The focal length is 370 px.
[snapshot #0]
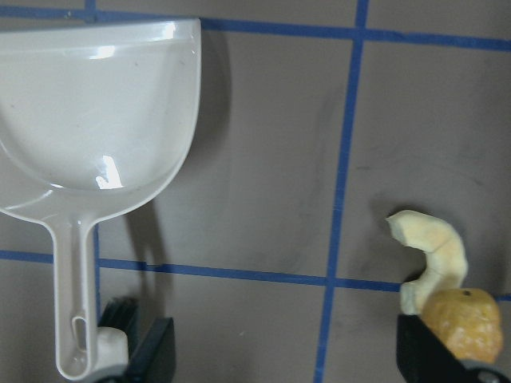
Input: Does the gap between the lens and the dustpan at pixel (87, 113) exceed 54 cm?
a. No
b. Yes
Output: a
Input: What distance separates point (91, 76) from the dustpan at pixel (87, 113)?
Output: 3.3 cm.
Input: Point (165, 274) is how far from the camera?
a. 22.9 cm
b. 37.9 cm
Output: b
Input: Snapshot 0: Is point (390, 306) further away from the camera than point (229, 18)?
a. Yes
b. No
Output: a
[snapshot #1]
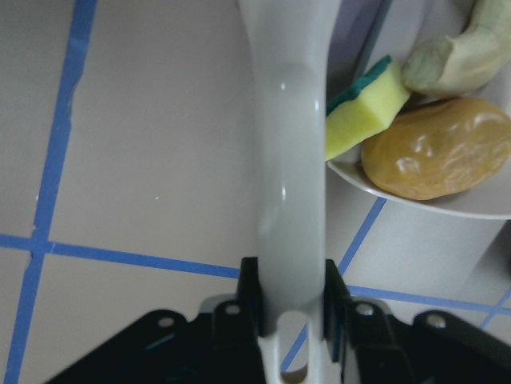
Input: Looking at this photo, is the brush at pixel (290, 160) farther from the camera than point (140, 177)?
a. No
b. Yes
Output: a
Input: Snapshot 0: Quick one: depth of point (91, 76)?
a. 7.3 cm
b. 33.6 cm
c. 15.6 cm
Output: b
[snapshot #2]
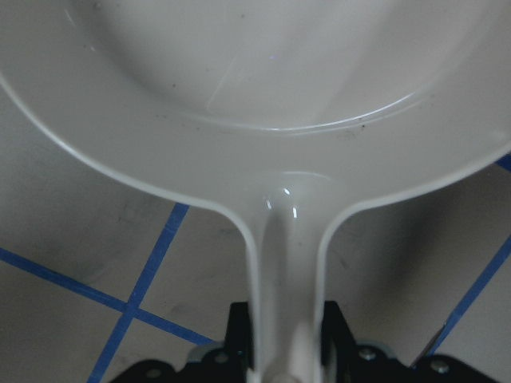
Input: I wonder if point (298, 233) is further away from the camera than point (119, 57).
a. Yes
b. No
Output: b
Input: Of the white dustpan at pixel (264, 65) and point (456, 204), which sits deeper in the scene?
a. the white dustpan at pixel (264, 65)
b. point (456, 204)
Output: b
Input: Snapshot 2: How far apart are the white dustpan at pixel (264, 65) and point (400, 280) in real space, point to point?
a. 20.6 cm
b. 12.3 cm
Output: a
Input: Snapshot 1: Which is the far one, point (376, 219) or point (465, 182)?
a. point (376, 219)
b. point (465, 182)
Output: a
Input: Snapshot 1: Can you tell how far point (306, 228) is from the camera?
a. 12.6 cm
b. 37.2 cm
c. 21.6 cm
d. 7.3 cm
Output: a
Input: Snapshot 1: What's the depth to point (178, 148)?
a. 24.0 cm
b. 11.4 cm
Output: a
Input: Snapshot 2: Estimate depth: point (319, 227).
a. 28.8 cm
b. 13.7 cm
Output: b
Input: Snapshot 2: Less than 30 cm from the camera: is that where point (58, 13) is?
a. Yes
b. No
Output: a
